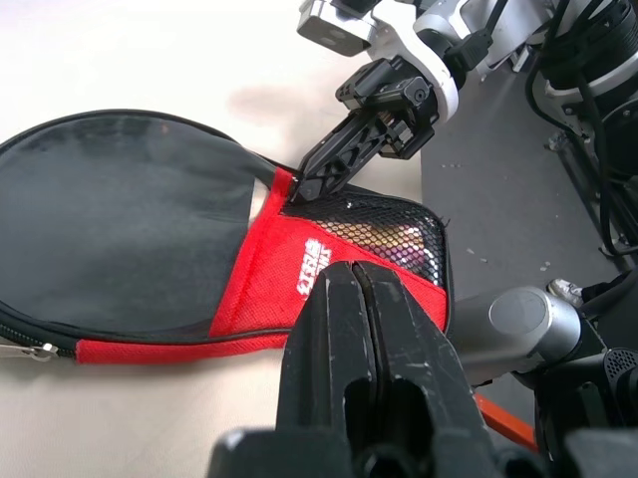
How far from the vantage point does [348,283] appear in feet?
0.259

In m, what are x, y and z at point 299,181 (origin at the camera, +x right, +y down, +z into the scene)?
(-0.013, -0.037, 0.247)

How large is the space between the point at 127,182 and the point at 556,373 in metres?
0.371

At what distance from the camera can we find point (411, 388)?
59 mm

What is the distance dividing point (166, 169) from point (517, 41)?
0.240 m

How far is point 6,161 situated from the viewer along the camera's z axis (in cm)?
21.5

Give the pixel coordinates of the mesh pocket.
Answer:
[385,223]

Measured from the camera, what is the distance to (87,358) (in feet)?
0.574

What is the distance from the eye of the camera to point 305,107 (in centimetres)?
34.4

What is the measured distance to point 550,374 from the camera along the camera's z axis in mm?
344

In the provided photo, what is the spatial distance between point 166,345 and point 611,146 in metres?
0.314

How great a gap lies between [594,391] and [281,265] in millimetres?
264

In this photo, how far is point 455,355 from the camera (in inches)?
2.59

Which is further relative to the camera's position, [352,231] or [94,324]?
[352,231]

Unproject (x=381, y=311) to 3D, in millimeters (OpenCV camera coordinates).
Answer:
(11, 13, 71)

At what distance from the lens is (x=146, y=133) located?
245 mm

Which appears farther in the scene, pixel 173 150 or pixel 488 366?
pixel 488 366

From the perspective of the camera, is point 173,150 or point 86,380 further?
point 173,150
